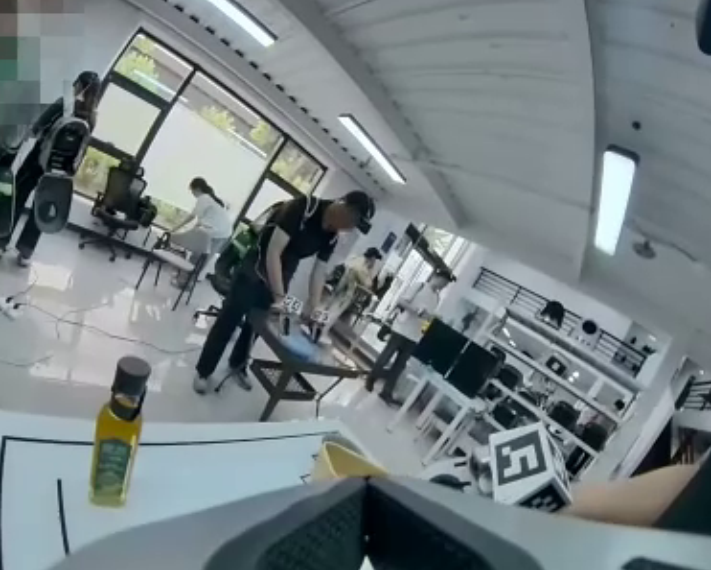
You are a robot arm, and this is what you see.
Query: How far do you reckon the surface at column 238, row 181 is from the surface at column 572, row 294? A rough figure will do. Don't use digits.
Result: Nineteen feet
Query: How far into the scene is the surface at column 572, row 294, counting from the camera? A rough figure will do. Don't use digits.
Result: Fifteen feet
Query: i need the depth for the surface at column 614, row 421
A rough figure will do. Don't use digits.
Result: Eight feet
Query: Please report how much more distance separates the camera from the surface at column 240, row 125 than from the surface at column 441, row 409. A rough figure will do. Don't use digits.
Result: Three feet
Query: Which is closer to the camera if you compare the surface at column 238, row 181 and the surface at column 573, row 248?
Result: The surface at column 573, row 248
